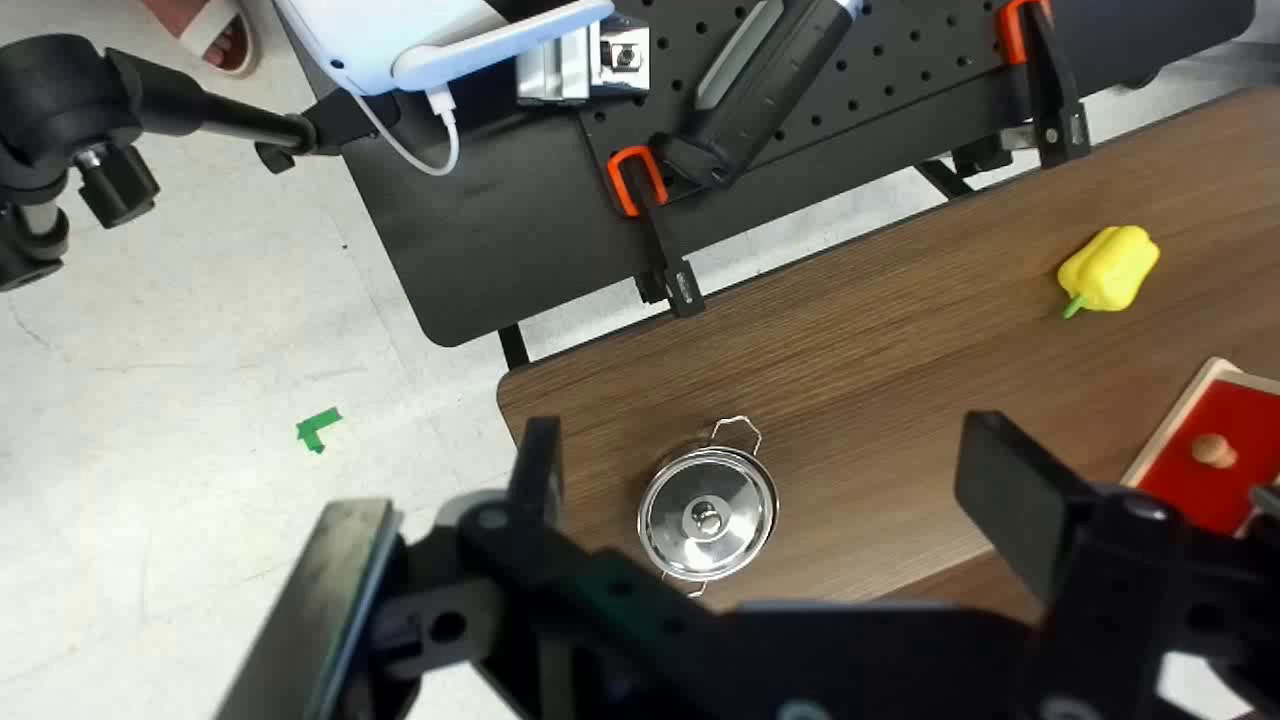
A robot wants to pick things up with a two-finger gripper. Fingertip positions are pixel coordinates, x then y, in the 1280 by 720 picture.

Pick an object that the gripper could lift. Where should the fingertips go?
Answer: [[1091, 322], [1125, 213]]

